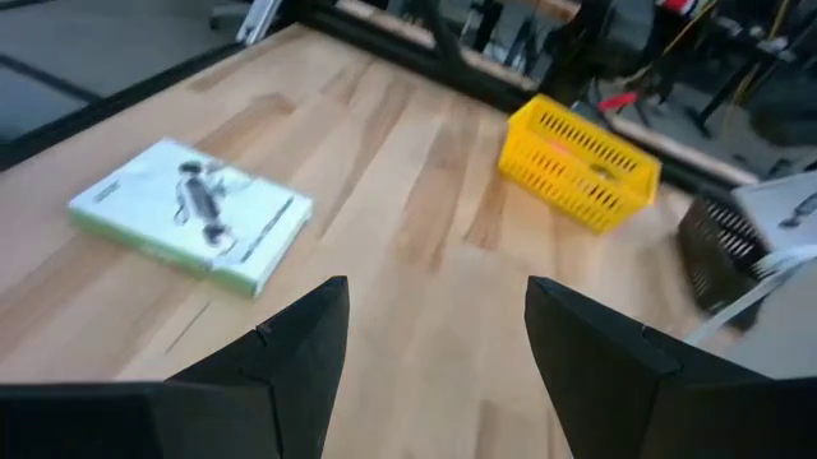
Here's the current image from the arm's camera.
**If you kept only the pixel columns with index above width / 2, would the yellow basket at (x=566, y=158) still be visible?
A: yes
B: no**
A: yes

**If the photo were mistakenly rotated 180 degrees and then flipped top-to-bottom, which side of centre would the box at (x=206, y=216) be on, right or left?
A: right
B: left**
A: right

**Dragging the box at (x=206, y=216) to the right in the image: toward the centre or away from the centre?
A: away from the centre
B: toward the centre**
B: toward the centre

